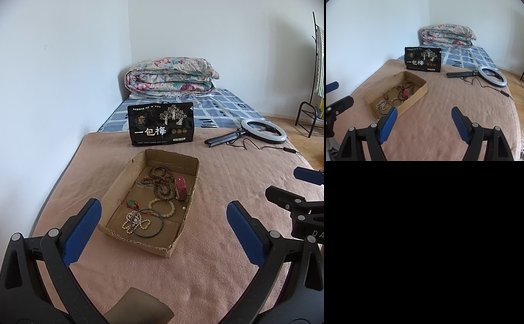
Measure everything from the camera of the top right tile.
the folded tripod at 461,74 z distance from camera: 0.477 metres
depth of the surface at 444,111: 0.308 metres
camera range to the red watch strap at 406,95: 0.311 metres
